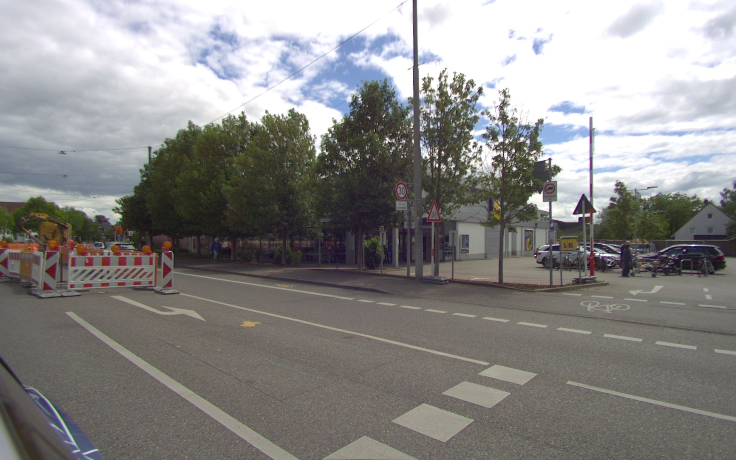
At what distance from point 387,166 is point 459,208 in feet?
11.8

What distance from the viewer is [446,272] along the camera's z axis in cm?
2377

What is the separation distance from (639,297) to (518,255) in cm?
3529

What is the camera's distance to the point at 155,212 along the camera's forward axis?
2960cm

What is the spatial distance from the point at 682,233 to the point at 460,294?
270 feet

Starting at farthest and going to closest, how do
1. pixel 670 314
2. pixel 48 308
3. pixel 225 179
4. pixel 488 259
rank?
1. pixel 488 259
2. pixel 225 179
3. pixel 48 308
4. pixel 670 314

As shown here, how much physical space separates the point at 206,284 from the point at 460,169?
10806 mm

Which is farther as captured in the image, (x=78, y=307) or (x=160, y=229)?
(x=160, y=229)

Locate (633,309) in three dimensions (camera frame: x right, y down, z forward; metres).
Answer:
(6.16, 1.79, 8.68)

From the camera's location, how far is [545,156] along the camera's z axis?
13315 millimetres

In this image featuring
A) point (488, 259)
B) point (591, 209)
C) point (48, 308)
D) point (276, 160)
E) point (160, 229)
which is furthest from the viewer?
point (488, 259)

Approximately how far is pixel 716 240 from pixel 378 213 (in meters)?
79.6

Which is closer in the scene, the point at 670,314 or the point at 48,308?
the point at 670,314

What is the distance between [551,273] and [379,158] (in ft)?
50.1

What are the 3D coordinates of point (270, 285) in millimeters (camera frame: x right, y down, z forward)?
(-3620, 2155, 15112)

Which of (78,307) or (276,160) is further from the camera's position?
(276,160)

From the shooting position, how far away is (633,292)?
12539mm

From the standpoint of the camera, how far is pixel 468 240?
3370 cm

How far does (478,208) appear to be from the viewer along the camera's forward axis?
15039 mm

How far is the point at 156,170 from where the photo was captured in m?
31.2

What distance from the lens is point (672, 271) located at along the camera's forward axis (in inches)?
804

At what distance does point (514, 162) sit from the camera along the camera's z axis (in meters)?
12.8

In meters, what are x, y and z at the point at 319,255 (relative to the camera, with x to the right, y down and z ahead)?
(-3.19, 1.92, 28.60)
